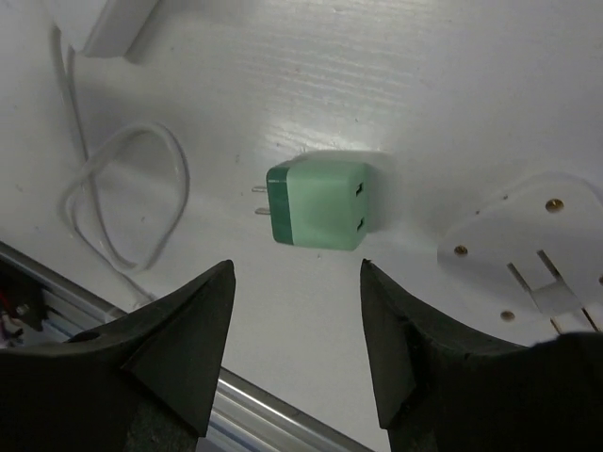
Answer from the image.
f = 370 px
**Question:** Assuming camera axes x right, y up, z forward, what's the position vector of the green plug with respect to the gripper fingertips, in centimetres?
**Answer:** (0.9, 3.2, 2.5)

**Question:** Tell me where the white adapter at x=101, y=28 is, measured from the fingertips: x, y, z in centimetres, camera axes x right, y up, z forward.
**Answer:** (-10.4, 12.1, 4.3)

